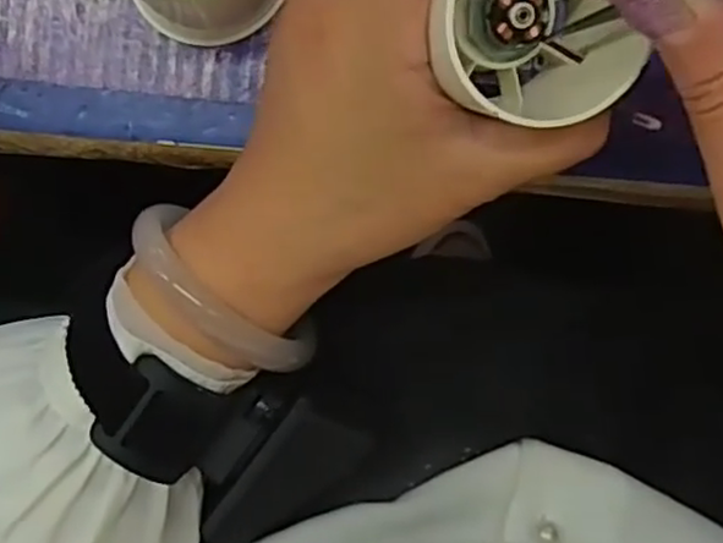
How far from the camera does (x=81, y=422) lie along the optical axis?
243 millimetres

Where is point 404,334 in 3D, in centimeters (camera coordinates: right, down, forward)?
(1.6, 2.6, 36.1)

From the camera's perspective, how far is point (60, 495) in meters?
0.245

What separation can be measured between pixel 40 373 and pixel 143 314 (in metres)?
0.042

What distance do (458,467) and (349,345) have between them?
0.248 feet

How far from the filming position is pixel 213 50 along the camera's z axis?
262 millimetres

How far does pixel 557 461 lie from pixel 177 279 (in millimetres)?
154

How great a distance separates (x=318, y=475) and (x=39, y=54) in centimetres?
17.1

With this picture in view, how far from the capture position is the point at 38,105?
0.261 metres

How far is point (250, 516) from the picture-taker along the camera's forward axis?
0.931 feet

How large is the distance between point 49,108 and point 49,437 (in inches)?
4.28

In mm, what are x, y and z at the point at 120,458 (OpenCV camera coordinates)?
(-75, 56, 245)

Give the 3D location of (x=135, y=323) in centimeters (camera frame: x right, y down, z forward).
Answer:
(-6.9, 1.5, 23.8)

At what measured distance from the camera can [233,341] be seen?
0.240 m

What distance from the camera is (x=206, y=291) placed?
9.23 inches

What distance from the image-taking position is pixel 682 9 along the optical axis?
0.548 ft

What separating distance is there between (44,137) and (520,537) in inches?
8.48

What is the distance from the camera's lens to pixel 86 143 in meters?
0.266
